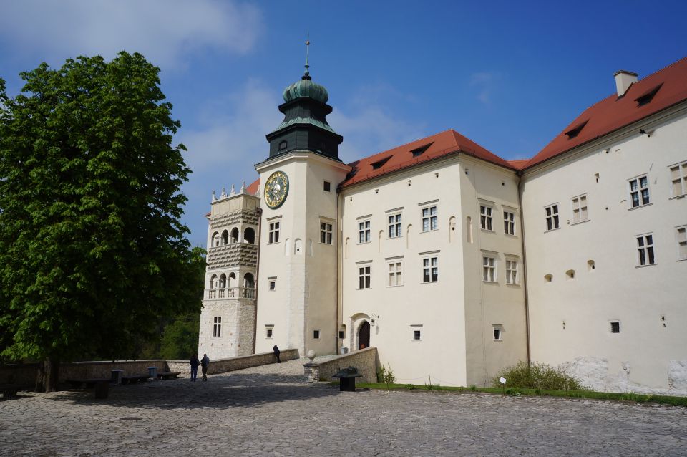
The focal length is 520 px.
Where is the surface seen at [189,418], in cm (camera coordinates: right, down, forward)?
(-366, 453, 1237)

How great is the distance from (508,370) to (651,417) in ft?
43.0

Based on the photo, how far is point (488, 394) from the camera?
54.4ft

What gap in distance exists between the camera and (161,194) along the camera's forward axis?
1620 cm

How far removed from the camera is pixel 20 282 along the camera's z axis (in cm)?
1343

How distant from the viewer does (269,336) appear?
1169 inches

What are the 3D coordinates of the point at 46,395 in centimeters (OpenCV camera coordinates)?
(-910, 511, 1586)

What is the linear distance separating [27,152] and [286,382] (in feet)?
40.2

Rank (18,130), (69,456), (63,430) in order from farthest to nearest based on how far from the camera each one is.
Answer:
(18,130) → (63,430) → (69,456)

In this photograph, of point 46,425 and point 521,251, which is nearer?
point 46,425

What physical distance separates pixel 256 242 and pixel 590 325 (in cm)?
1888

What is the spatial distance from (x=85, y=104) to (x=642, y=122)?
20513 millimetres

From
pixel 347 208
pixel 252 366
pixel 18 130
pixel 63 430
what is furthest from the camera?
pixel 347 208

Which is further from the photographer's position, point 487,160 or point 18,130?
point 487,160

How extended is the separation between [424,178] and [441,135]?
3559mm

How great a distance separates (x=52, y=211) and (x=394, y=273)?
58.1 feet

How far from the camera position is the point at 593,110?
26.5m

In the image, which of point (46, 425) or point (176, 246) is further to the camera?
point (176, 246)

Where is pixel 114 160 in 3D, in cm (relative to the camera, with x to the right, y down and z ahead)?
(-637, -190, 1440)

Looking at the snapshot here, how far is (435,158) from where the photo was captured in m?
26.2

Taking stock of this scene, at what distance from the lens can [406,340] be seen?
2603 cm

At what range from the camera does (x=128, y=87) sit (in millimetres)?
15617

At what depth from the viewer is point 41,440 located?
9.49 metres
